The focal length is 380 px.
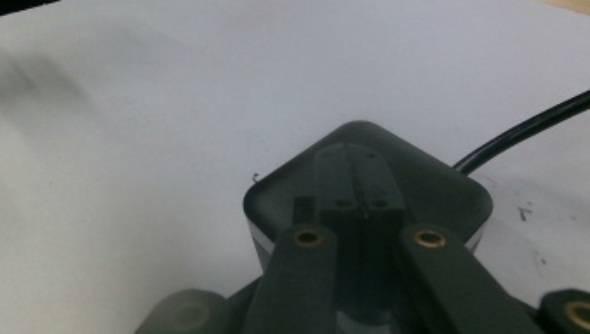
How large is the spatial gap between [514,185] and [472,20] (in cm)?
18.2

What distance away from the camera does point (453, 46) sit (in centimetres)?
27.7

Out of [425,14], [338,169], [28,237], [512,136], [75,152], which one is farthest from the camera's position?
[425,14]

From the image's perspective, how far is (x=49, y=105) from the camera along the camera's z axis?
0.270 metres

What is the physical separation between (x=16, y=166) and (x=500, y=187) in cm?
27.0

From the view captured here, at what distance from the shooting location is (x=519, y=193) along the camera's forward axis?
0.179 m

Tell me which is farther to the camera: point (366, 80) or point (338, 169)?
point (366, 80)

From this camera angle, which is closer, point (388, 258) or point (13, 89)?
point (388, 258)

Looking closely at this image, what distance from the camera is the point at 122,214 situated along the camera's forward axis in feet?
0.641

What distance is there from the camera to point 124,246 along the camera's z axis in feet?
0.597

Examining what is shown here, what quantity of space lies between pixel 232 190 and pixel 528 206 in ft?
0.476

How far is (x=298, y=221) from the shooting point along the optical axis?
0.284ft

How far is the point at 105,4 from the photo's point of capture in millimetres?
394

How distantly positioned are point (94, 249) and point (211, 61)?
6.55 inches

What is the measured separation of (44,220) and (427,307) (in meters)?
0.204

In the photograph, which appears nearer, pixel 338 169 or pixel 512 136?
pixel 338 169

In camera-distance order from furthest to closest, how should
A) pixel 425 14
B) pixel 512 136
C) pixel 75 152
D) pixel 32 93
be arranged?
pixel 425 14
pixel 32 93
pixel 75 152
pixel 512 136

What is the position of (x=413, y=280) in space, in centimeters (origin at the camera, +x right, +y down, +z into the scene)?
(2.0, 1.9, 6.2)

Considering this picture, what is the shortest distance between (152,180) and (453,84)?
19.6 cm

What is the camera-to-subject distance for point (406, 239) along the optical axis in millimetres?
69

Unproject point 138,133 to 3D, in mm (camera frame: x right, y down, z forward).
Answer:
(-98, -21, 240)

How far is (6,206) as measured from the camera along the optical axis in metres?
0.207

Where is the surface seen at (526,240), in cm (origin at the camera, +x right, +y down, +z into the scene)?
(10.2, 3.2, 16.2)
